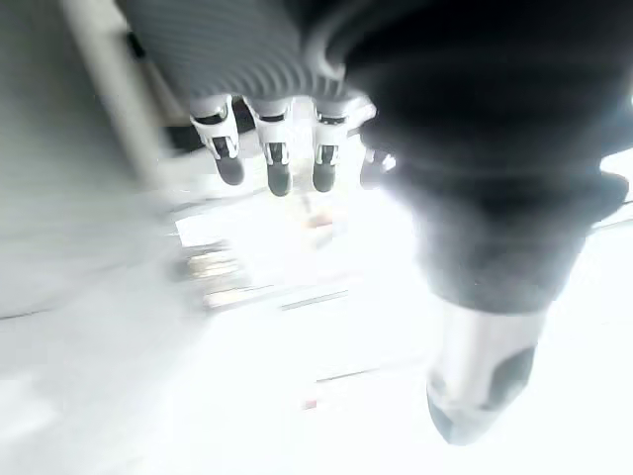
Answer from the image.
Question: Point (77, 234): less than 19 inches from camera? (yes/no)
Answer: No.

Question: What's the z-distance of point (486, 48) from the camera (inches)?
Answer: ~1.5 inches.

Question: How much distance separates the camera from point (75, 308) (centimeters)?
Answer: ~98.0 centimeters.

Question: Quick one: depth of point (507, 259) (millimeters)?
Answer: ~53 millimeters.

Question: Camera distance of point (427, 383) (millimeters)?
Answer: ~85 millimeters.

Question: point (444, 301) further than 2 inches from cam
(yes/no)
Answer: Yes.

